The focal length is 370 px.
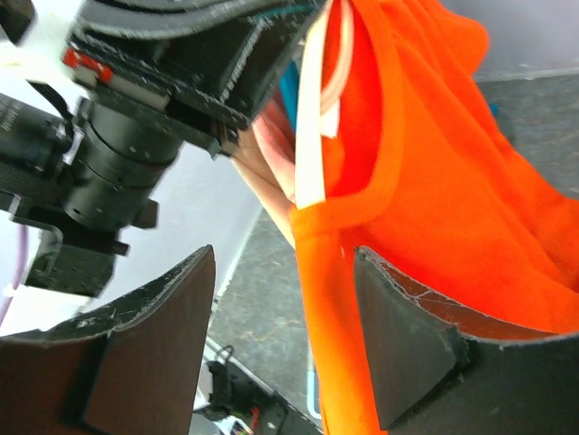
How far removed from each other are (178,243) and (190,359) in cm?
83.6

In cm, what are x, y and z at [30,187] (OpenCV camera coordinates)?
(-16.4, -1.9, 23.0)

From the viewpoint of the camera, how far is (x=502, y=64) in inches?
25.85

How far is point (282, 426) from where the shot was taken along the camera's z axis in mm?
653

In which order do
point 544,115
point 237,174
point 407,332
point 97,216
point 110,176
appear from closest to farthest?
1. point 407,332
2. point 110,176
3. point 97,216
4. point 544,115
5. point 237,174

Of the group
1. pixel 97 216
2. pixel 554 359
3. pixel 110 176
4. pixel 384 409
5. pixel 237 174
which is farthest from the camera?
pixel 237 174

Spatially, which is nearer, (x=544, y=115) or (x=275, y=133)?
(x=275, y=133)

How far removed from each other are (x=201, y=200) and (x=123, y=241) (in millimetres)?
210

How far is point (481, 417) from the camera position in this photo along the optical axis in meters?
0.060

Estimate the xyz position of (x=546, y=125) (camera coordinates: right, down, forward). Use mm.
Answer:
(418, -150, 594)

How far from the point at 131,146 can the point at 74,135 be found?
47 millimetres

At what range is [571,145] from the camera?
55.7 centimetres

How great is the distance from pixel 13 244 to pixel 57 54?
1.907 feet

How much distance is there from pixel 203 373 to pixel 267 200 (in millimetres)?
389

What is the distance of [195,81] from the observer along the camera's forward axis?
19.4cm

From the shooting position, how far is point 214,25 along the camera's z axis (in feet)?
0.597

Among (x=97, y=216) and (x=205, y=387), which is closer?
(x=97, y=216)

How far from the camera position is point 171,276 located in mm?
111

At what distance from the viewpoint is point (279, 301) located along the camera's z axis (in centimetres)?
79.4

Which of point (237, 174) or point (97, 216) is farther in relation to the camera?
point (237, 174)

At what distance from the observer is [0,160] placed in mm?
214

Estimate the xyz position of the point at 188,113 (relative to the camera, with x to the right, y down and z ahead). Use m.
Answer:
(-0.058, -0.059, 0.209)

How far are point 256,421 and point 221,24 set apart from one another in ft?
2.270
